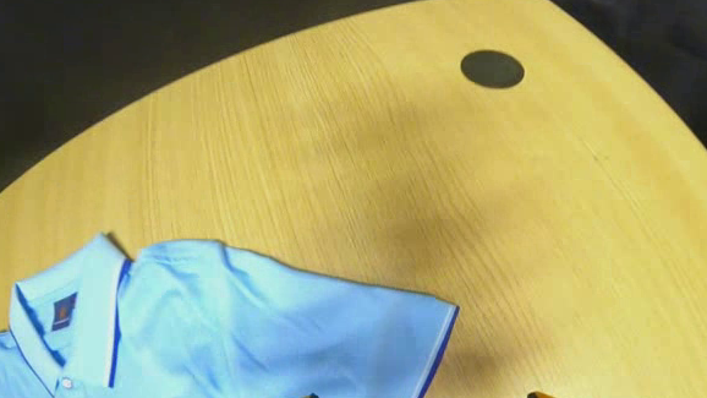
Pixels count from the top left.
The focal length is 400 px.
Between the spot at (542, 176) and the spot at (540, 305), the one that comes first in depth is the spot at (540, 305).
Measured from the camera, the closer of the spot at (566, 107) and the spot at (286, 350) is the spot at (286, 350).
From the viewpoint of this photo, the spot at (113, 319) is 9 inches away.
The spot at (113, 319) lies at a distance from the spot at (540, 305) of about 11 inches.
The distance from the camera to the spot at (174, 371) comes out to 8 inches.
